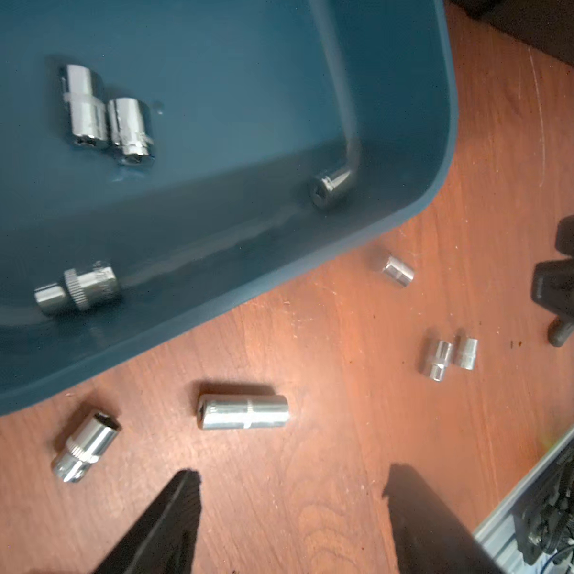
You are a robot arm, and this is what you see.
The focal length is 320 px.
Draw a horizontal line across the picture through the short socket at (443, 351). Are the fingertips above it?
no
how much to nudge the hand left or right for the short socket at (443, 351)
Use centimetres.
11 centimetres to the right
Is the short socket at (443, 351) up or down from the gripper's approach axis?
down
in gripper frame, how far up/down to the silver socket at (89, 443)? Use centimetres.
3 centimetres down
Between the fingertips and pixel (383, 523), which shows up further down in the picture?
pixel (383, 523)
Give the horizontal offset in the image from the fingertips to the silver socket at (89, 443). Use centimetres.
9 centimetres to the left
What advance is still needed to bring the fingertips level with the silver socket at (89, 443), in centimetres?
3 centimetres
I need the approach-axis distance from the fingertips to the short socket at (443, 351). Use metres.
0.14 metres
